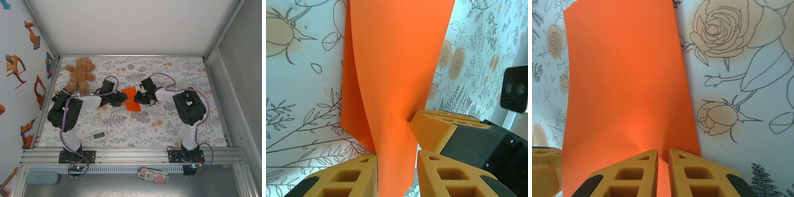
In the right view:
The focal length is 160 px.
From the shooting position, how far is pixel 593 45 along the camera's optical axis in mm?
112

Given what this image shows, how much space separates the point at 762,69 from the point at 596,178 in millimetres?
76

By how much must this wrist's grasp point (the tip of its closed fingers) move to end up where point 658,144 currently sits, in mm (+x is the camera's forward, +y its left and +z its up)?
(2, 4, 7)

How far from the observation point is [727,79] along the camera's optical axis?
6.9 cm

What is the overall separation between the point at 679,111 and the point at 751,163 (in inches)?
1.54

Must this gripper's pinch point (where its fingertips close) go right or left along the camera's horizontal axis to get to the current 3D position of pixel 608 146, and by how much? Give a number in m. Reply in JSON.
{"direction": "left", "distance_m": 0.042}

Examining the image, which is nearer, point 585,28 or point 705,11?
point 705,11

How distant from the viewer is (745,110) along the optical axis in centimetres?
6.7

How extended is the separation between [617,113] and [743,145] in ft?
0.258

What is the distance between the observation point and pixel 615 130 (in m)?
0.115

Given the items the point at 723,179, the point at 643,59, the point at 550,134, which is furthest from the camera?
the point at 550,134

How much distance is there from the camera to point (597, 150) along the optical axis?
129 millimetres

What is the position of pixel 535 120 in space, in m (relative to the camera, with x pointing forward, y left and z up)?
(0.214, 0.172, -0.029)

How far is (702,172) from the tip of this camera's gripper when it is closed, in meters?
0.027

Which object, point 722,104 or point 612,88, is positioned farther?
point 612,88

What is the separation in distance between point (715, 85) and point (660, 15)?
0.144ft

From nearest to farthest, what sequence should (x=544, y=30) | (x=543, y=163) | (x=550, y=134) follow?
(x=543, y=163)
(x=544, y=30)
(x=550, y=134)

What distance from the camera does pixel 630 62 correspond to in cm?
9.6

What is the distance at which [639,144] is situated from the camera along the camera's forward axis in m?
0.104

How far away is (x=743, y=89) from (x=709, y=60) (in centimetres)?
1.9

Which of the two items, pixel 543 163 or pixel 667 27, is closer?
pixel 667 27

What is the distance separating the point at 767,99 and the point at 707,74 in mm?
26

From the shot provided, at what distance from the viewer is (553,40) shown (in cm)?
14.6

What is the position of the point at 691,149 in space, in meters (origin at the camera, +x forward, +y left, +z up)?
(0.084, -0.014, -0.027)

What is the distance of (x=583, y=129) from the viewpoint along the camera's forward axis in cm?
13.5

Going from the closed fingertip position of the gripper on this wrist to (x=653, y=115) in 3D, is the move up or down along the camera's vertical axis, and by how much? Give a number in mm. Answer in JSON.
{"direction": "up", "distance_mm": 24}

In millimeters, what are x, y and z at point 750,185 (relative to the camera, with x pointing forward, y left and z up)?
(72, -39, -39)
